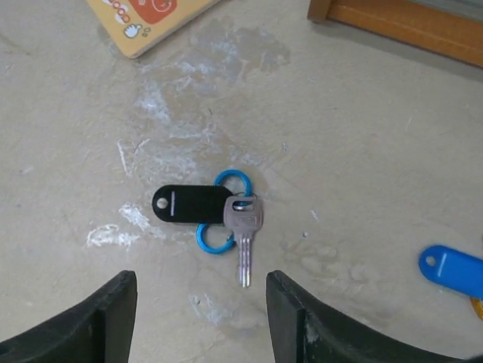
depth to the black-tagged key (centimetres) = 23
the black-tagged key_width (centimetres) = 2
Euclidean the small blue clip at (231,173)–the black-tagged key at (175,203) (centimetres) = 4
